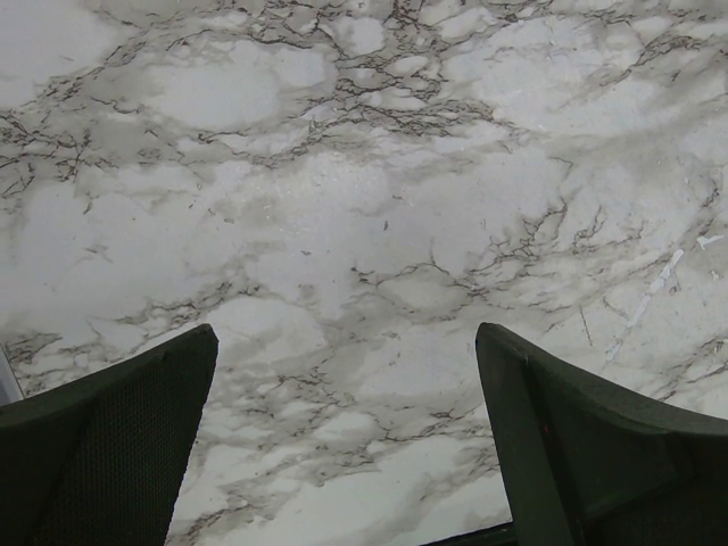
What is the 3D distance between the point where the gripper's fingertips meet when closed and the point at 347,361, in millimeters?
165

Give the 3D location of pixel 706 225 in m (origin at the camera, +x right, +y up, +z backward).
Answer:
(0.230, 0.036, -0.299)

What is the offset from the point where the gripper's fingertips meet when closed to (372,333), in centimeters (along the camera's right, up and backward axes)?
(1.0, -1.9, -15.7)

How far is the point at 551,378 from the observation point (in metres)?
0.10

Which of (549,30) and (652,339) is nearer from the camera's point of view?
(549,30)

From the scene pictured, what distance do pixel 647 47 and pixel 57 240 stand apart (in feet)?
1.31

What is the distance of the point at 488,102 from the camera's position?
0.28 m

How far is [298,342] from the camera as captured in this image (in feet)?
1.00

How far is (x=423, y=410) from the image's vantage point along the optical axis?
1.043ft

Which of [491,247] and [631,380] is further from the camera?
[631,380]

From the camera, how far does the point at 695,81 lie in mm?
282

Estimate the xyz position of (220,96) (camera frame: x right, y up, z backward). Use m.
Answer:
(-0.092, 0.114, -0.276)

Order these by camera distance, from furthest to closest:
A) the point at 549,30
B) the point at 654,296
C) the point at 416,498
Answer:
the point at 416,498 > the point at 654,296 > the point at 549,30

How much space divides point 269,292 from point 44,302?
0.15 meters

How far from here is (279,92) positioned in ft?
0.91

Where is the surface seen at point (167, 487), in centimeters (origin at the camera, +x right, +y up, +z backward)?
(-5.1, -5.3, -11.1)

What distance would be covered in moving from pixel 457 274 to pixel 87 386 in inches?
9.52

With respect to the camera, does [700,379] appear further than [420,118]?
Yes

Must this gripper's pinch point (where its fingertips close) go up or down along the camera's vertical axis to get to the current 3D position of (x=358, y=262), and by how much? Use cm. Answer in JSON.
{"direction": "up", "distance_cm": 3.0}

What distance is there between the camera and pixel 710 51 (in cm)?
27.9

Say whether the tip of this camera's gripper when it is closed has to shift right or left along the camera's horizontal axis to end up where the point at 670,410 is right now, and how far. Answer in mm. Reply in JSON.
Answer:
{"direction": "right", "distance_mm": 62}

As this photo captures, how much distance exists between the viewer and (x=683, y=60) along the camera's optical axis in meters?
0.28

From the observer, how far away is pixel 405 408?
0.32 meters

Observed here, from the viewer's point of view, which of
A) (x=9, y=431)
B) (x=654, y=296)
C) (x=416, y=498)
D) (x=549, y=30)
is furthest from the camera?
(x=416, y=498)

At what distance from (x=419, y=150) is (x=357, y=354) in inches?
5.59

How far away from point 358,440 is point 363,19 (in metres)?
0.28

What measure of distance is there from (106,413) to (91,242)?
249 mm
